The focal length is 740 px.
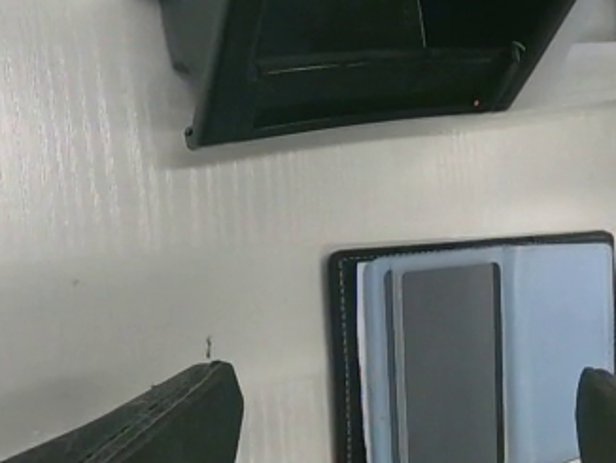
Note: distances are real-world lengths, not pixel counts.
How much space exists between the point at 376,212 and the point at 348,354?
0.175ft

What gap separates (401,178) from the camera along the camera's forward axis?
28.0 centimetres

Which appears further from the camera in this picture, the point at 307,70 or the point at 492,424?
the point at 492,424

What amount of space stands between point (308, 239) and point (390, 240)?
0.114 feet

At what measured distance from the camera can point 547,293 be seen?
12.06 inches

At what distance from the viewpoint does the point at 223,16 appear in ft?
0.592

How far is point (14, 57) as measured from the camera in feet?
0.715

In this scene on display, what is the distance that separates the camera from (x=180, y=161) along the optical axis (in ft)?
0.784

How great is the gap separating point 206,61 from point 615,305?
22.8 cm

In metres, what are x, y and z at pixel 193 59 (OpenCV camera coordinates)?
(-0.031, -0.048, 0.219)

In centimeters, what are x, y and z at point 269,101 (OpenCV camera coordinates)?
(-1.0, -3.5, 21.0)

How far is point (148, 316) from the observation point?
0.233 metres

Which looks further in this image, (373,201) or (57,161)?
(373,201)

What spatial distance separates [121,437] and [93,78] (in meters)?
0.147

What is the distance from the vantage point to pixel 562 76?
264 mm

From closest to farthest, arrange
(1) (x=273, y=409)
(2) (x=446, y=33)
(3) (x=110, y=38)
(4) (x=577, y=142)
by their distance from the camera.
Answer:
(3) (x=110, y=38)
(1) (x=273, y=409)
(2) (x=446, y=33)
(4) (x=577, y=142)

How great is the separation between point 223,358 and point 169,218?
1.88 inches

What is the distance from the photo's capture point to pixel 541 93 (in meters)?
0.266

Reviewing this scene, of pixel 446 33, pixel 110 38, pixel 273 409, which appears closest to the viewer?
pixel 110 38

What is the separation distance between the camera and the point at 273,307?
0.253 metres

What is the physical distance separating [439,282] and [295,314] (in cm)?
5.8

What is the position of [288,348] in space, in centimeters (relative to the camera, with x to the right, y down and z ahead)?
(-0.6, 4.0, 25.5)

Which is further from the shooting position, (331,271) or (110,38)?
(331,271)
